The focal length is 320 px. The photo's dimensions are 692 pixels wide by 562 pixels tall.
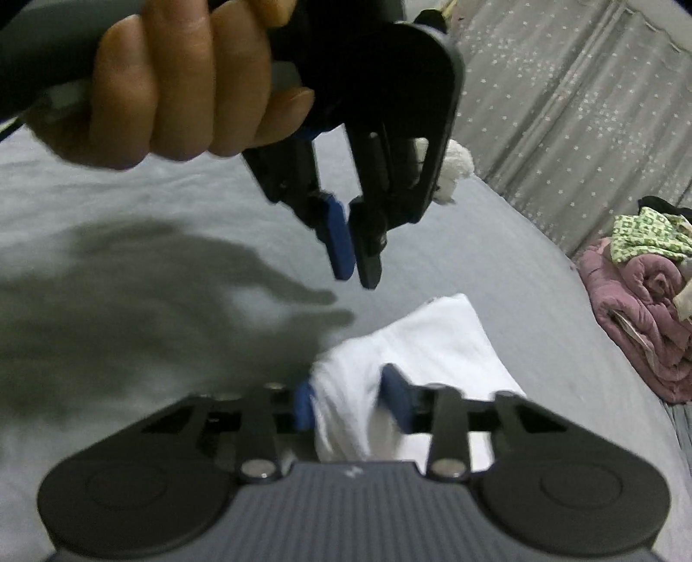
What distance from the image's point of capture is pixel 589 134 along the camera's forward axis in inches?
65.74

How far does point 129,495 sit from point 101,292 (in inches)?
4.81

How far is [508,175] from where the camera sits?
2120mm

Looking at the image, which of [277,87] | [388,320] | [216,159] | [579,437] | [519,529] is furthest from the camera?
[216,159]

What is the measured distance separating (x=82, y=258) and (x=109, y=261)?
17 mm

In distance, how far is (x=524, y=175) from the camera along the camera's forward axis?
81.77 inches

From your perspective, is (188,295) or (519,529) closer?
(519,529)

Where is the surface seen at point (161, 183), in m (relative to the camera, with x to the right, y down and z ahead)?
(-0.142, -0.084, 0.199)

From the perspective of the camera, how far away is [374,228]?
0.151 metres

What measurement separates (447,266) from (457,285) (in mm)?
31

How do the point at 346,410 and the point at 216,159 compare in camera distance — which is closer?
the point at 346,410

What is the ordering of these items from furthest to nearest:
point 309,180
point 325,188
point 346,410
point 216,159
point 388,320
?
point 325,188, point 216,159, point 388,320, point 309,180, point 346,410

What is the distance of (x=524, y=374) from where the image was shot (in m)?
0.273

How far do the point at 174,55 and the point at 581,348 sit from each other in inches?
23.54

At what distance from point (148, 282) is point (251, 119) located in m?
0.106

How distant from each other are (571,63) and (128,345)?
9.480 ft

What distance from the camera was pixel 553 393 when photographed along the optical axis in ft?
0.917

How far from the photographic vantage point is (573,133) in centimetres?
174.2

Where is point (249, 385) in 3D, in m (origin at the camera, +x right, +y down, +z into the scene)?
(-0.046, 0.040, 0.136)

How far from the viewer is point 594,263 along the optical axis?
948 mm

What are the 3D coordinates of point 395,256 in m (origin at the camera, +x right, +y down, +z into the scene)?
(0.041, -0.039, 0.301)

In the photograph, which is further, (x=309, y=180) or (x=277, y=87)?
(x=309, y=180)

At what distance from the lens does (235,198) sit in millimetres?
233
